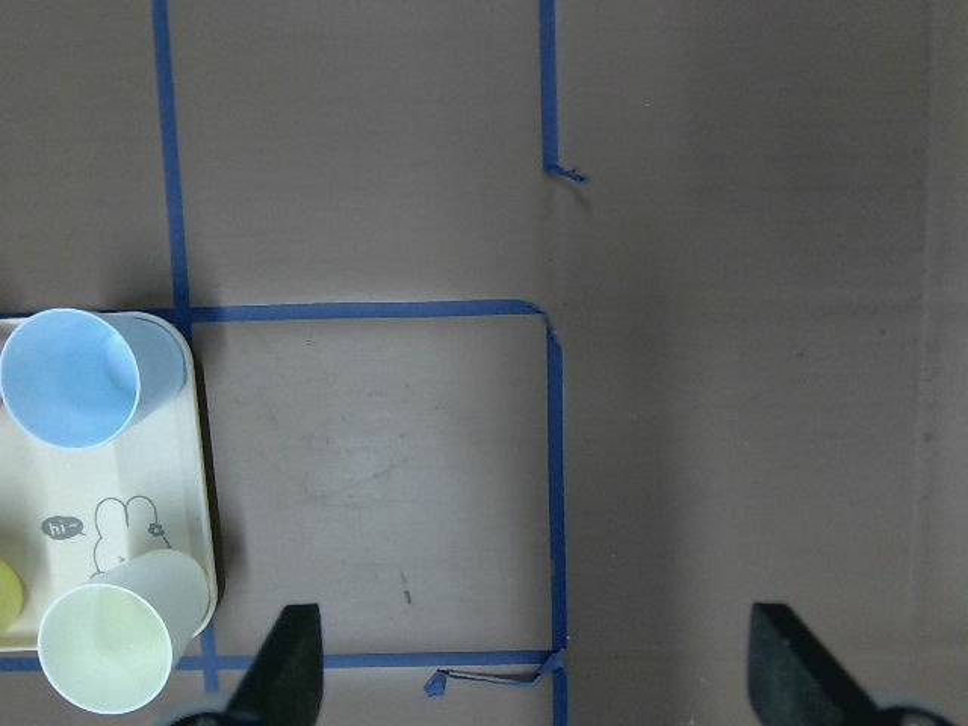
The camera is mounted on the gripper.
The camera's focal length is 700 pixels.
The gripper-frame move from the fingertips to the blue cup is 0.267 meters to the left, 0.021 meters up and 0.277 meters forward.
